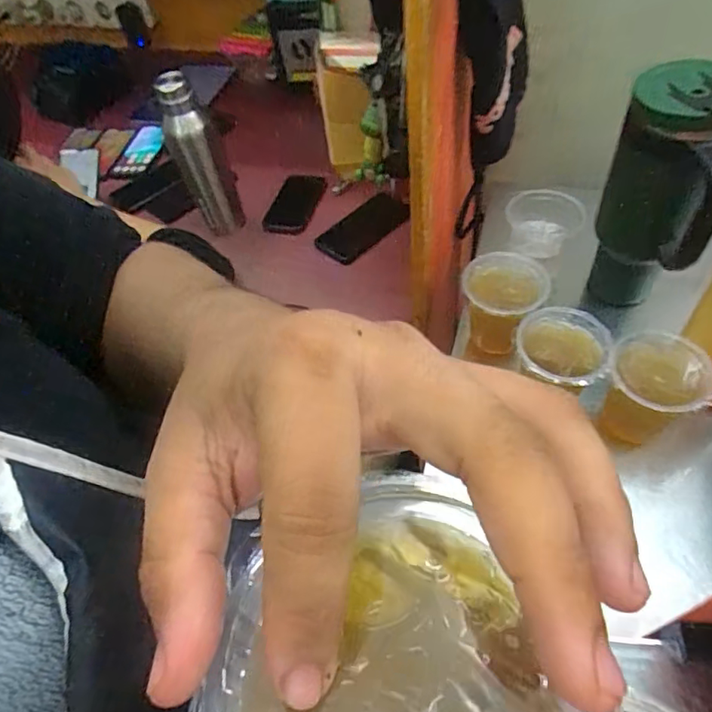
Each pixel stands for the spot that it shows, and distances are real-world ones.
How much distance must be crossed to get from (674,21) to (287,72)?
723 mm

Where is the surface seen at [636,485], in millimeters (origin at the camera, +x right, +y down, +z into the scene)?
(286, 132, 530)

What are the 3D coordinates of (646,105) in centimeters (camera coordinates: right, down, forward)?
(26.2, -22.6, 47.5)

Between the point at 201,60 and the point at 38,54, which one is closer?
the point at 201,60

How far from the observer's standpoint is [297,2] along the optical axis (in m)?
1.089

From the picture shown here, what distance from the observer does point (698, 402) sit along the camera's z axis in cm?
45.1

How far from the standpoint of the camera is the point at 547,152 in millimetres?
898

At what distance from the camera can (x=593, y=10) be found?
82.7cm

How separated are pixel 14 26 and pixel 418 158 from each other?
1.546 meters

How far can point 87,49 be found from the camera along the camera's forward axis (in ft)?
4.590

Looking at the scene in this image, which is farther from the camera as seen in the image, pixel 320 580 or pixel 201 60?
pixel 201 60

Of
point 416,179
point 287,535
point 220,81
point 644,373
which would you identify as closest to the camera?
point 287,535

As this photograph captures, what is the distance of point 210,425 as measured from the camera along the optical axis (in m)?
0.146

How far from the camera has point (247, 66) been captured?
4.020 ft

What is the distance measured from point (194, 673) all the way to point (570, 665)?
8.0 centimetres

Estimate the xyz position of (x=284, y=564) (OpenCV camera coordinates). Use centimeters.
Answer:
(-1.5, 4.3, 11.0)

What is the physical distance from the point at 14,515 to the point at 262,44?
123.5 cm

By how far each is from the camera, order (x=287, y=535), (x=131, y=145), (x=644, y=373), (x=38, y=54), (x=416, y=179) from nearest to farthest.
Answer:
1. (x=287, y=535)
2. (x=644, y=373)
3. (x=416, y=179)
4. (x=131, y=145)
5. (x=38, y=54)

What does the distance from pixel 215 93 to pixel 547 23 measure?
0.814m

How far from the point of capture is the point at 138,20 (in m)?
1.379

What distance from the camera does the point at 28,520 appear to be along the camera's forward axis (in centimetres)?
17.7

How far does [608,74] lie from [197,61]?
3.144ft
